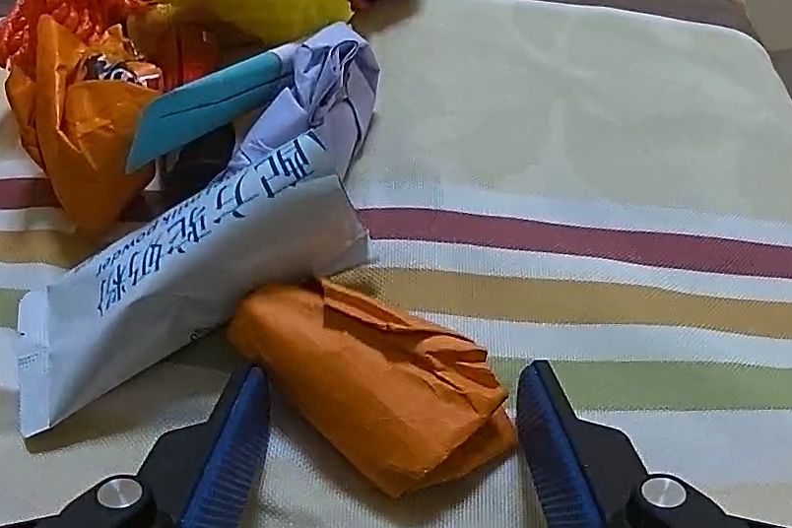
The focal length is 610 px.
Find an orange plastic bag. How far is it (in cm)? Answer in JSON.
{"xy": [406, 397], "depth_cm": 10.9}
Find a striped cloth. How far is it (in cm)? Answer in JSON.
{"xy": [587, 179], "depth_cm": 16.8}
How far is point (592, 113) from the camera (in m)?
0.19
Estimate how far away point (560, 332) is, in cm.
13.5
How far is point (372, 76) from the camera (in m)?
0.18
